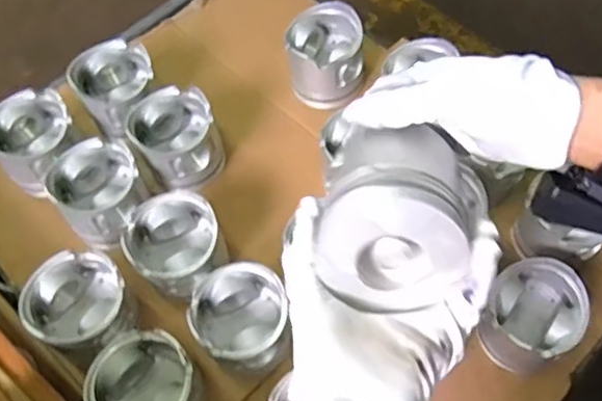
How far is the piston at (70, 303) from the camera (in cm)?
63.9
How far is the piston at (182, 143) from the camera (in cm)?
73.3
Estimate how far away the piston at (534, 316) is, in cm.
63.0
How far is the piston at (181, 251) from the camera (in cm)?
66.3
